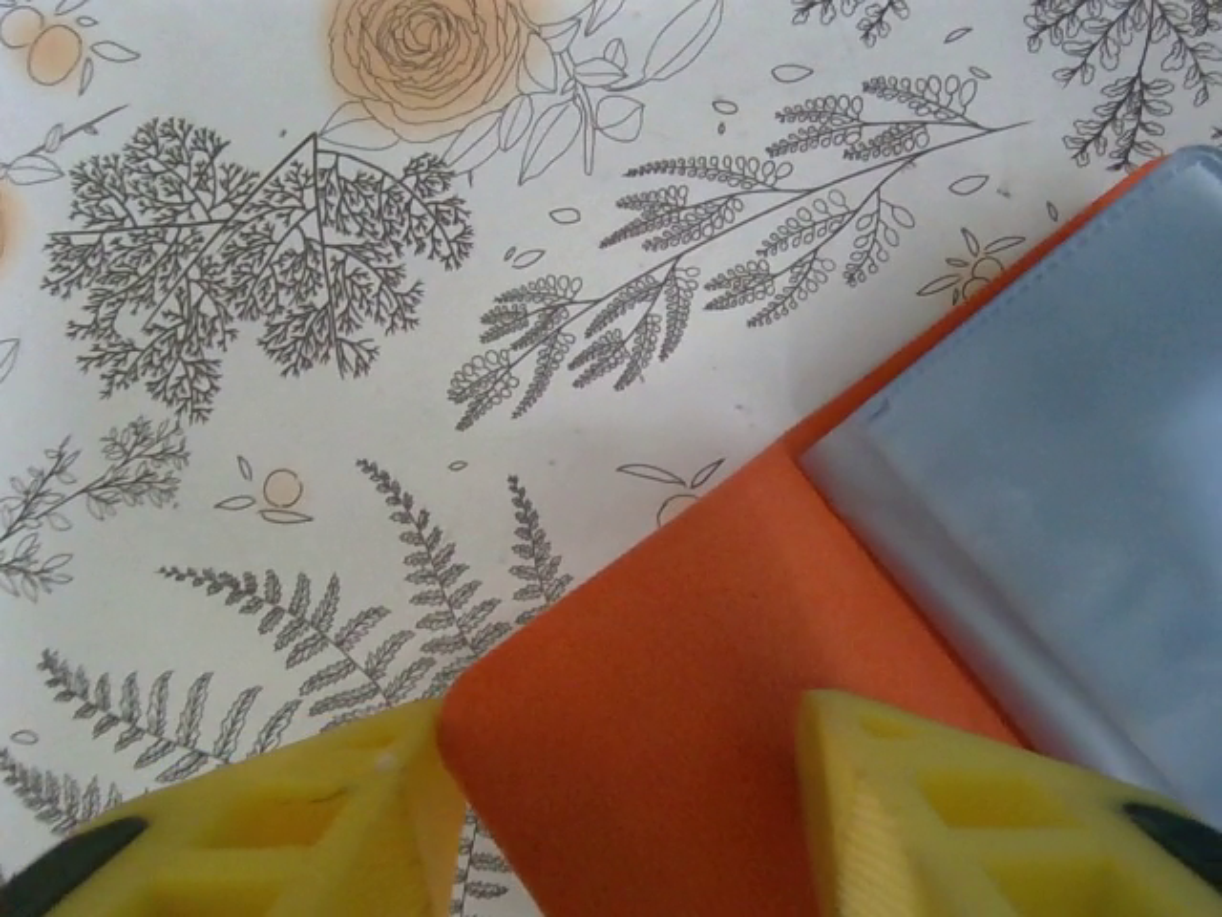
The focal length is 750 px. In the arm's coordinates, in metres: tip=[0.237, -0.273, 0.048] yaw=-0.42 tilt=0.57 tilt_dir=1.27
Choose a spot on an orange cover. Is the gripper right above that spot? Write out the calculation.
Orange cover: pixel (669, 707)
Spot straight below the gripper: (633, 726)
Gap right in the picture: about 0.005 m
Gap up in the picture: about 0.002 m
Picture right, in the arm's axes = (cos(yaw), sin(yaw)) = (cos(-0.42), sin(-0.42)) = (0.913, -0.408)
Picture up, in the arm's axes = (-sin(yaw), cos(yaw)) = (0.408, 0.913)
Move = gap right * picture right + gap up * picture up = 0.005 * (0.913, -0.408) + 0.002 * (0.408, 0.913) = (0.005, 0.000) m
New position = tip + move = (0.237, -0.273) + (0.005, 0.000) = (0.242, -0.273) m
Distance to move = sqrt(0.005^2 + 0.000^2) = 0.005 m
Lined up (within 0.02 m)? 0.005 < 0.02, so yes
